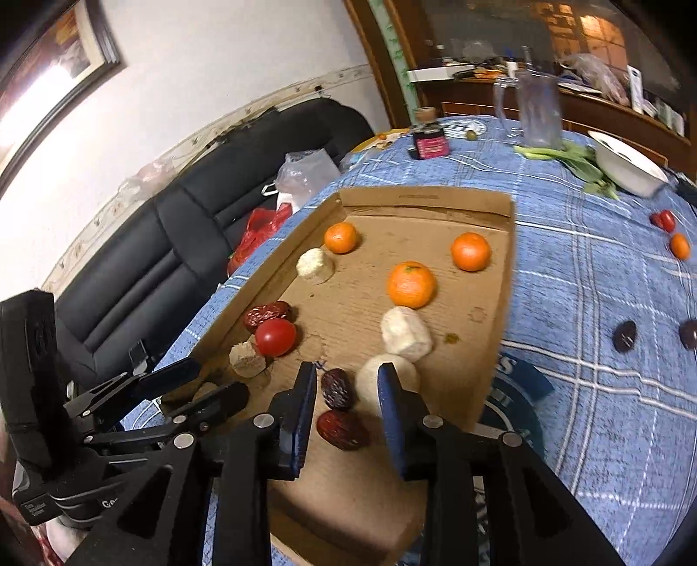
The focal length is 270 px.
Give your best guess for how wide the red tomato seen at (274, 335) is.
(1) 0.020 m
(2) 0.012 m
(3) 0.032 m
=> (3) 0.032 m
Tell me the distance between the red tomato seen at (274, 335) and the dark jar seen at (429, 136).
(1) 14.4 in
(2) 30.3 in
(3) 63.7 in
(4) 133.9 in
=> (1) 14.4 in
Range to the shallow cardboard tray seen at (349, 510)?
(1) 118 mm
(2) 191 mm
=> (1) 118 mm
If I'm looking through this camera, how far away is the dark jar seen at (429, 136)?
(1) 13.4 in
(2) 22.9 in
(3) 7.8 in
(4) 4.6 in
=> (1) 13.4 in
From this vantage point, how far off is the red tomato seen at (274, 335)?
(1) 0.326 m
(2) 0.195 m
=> (2) 0.195 m
